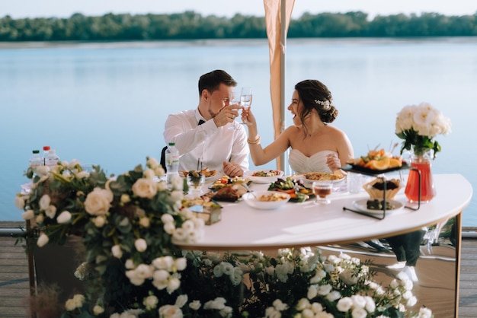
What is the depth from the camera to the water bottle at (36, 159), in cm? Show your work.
Edge pixels: (34, 149), (34, 168)
Real span across the view ≈ 9.2 cm
Apparent span = 168 − 149 = 19 px
Focal length ≈ 550 px
Depth = focal length × real span / apparent span = 550 × 9.2 / 19 = 266.3 cm
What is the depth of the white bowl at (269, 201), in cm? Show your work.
Edge pixels: (242, 198), (290, 198)
Real span across the view ≈ 19.3 cm
Apparent span = 290 − 242 = 48 px
Depth = focal length × real span / apparent span = 550 × 19.3 / 48 = 221.1 cm
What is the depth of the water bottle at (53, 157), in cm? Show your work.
Edge pixels: (51, 149), (51, 166)
Real span across the view ≈ 8.7 cm
Apparent span = 166 − 149 = 17 px
Depth = focal length × real span / apparent span = 550 × 8.7 / 17 = 281.5 cm
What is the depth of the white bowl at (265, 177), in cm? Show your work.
Edge pixels: (246, 176), (283, 176)
Real span across the view ≈ 18.1 cm
Apparent span = 283 − 246 = 37 px
Depth = focal length × real span / apparent span = 550 × 18.1 / 37 = 269.1 cm
